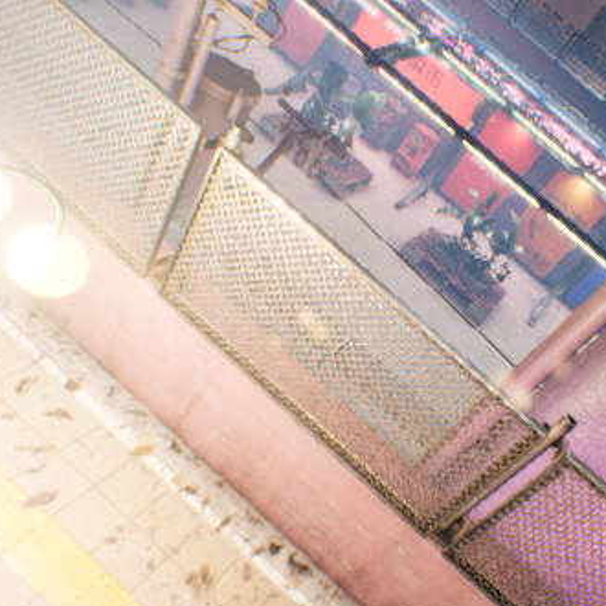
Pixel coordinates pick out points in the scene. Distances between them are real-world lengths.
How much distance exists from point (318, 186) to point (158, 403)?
18.2 meters

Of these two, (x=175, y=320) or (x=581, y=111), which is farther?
(x=581, y=111)

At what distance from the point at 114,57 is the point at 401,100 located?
2461 centimetres

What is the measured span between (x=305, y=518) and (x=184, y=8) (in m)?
4.65

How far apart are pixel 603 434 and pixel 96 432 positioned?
154 inches

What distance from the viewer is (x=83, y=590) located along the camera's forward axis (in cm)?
366

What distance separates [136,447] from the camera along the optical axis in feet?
14.7

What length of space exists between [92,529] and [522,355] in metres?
18.9

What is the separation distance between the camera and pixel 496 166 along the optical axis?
11.7 m

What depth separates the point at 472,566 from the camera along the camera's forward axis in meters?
3.49

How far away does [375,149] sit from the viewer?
2685 cm

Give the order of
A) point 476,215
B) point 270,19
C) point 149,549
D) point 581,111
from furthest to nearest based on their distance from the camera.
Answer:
point 270,19 > point 581,111 > point 476,215 > point 149,549

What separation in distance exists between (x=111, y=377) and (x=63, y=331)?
53cm

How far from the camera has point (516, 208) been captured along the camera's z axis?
82.3 ft

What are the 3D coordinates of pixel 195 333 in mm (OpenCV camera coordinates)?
(-693, 223, 4152)

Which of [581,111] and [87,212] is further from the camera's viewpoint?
[581,111]

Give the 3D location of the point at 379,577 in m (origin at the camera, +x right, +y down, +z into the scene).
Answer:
(0.55, 1.96, 4.01)

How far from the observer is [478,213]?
21.0 m

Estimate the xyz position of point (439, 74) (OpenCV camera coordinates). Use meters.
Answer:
(5.90, -9.52, 24.95)

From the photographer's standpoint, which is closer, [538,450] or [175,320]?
[538,450]

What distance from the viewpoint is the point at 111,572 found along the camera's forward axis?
3793 millimetres

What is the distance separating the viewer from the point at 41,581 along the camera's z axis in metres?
3.60

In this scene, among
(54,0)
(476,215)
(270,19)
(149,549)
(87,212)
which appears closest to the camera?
(54,0)
